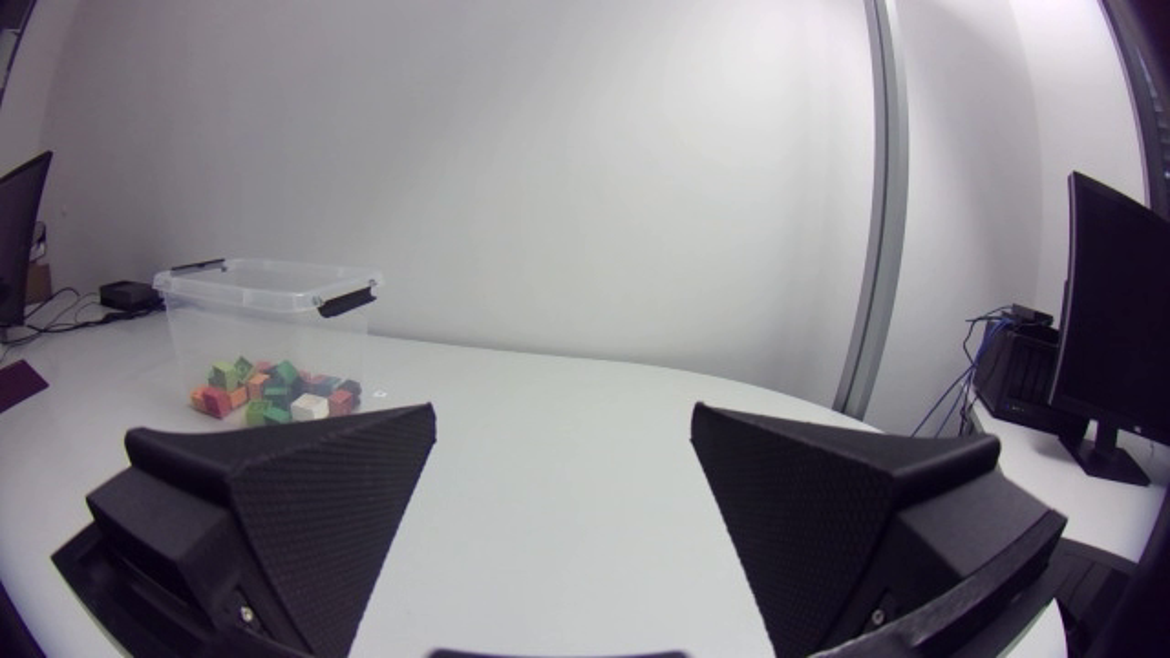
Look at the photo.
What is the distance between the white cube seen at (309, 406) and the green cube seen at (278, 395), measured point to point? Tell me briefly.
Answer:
Around 0.036 metres, point to point.
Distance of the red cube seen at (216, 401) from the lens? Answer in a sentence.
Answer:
It's about 0.361 metres away.
